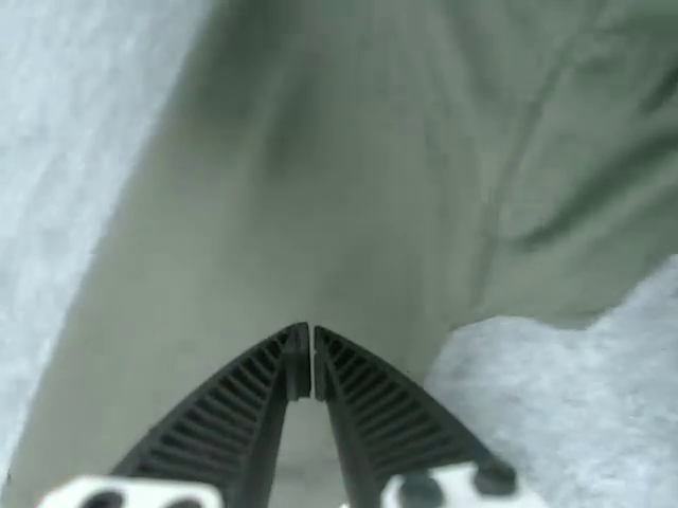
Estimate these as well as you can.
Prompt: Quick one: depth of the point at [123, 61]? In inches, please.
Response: 7.9 inches

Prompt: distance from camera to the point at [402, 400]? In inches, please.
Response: 3.9 inches

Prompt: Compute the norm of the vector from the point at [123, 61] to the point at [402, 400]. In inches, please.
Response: 7.2 inches

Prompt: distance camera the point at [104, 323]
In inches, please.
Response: 8.9 inches

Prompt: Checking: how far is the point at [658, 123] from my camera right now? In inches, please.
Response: 7.4 inches

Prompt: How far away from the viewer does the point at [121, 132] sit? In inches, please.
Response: 8.2 inches

